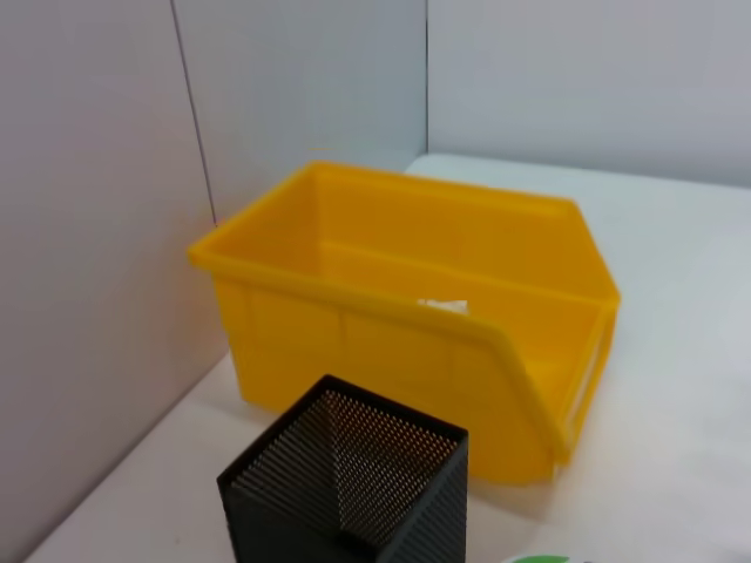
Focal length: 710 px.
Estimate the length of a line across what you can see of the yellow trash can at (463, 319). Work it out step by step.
True span ≈ 25.2 cm
Edges: (208, 235), (604, 365)
Span in the image = √((604 − 208)² + (365 − 235)²) = 417 px
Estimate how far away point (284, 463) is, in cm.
30.8
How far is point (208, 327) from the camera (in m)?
0.500
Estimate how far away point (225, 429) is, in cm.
45.8
